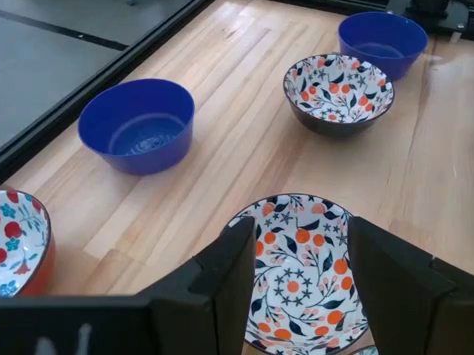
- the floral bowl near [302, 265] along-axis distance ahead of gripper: 5.3 in
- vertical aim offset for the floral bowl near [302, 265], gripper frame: 4.2 in down
